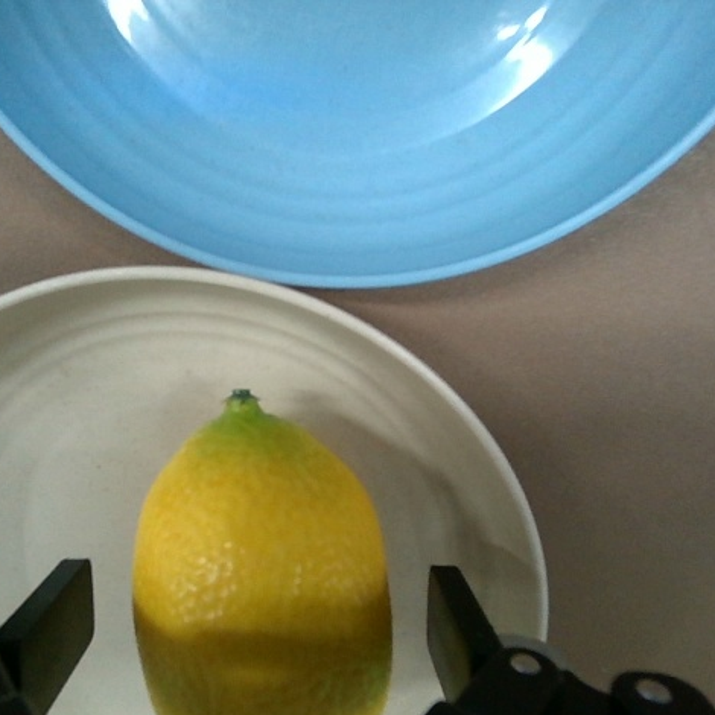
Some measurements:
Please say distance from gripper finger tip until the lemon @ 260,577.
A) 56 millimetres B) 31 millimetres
A)
